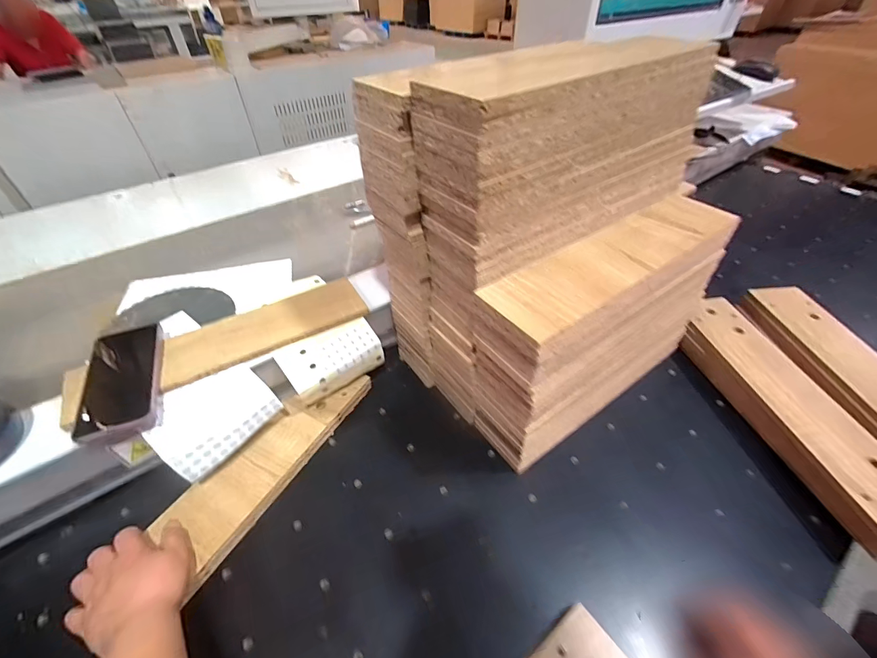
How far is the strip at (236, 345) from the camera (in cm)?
51.8
